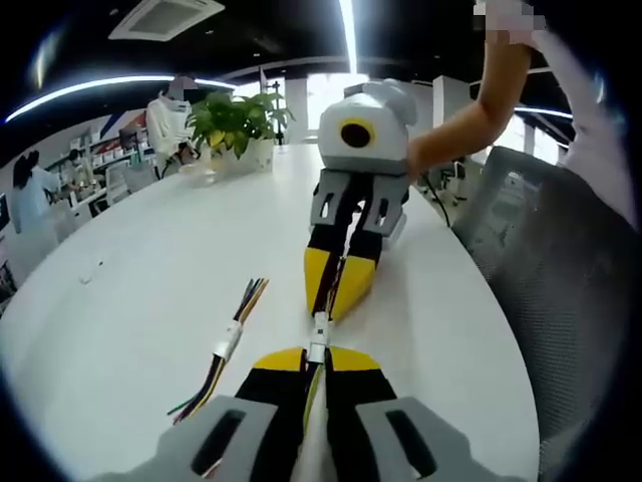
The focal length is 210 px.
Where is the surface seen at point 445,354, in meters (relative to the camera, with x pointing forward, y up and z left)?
(0.129, -0.083, -0.098)

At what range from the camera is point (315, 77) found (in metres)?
4.015

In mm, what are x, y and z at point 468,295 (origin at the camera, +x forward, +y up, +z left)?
(180, -50, -157)

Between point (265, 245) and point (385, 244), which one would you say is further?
point (265, 245)

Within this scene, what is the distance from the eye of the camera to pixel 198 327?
155 millimetres

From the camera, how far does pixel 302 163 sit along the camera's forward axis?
31.84 inches

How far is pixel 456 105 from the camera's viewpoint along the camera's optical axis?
10.804 ft

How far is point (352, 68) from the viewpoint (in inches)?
147.25

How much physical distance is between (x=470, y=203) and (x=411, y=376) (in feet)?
0.977

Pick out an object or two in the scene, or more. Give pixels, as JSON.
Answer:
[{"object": "white plug", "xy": [318, 327]}, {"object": "table", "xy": [130, 291]}]

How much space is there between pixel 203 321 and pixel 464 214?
0.393 metres

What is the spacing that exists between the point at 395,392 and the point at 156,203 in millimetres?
709

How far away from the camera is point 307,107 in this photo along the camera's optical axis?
4443mm

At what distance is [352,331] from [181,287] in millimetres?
186

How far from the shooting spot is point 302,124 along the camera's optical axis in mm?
4617

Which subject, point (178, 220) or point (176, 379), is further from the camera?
point (178, 220)

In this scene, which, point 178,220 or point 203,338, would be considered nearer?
point 203,338

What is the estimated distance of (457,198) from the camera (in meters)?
2.848
